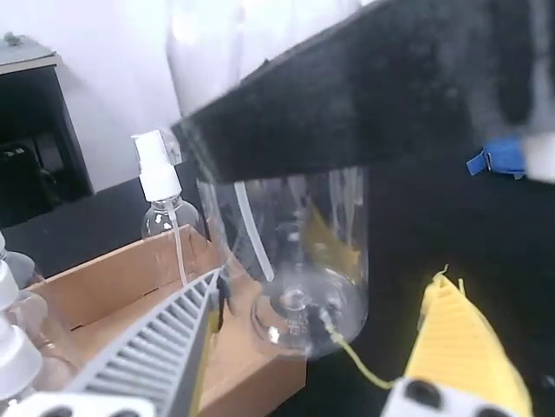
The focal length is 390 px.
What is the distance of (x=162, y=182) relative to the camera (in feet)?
0.79

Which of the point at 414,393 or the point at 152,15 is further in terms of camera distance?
the point at 152,15

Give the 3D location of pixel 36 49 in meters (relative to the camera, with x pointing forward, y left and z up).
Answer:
(1.293, 0.758, 0.507)

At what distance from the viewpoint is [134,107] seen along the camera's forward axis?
4.929 feet

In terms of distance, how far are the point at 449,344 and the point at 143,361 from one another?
7.2 cm

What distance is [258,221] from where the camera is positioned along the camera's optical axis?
3.84 inches

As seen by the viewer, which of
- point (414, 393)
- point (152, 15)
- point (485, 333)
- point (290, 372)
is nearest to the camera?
point (414, 393)

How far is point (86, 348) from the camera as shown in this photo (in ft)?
0.97

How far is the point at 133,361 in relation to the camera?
85 mm

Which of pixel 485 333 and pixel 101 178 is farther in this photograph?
pixel 101 178

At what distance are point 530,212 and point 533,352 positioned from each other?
7.62 inches

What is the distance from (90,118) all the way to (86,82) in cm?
13.2

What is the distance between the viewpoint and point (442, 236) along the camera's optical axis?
0.40 meters

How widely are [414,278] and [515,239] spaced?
12.4 centimetres

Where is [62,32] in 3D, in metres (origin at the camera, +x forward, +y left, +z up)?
(1.355, 0.707, 0.588)

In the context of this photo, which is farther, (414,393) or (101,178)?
(101,178)

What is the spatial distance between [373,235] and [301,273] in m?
0.32

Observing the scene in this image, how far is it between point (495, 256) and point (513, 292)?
46 millimetres

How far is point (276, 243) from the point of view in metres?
0.10

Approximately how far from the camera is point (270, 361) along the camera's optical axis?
9.14 inches

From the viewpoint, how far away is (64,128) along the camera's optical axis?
143.5cm

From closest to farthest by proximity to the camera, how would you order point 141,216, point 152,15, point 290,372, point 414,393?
1. point 414,393
2. point 290,372
3. point 141,216
4. point 152,15

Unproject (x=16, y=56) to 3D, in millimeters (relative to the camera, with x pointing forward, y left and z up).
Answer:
(1240, 791, 466)
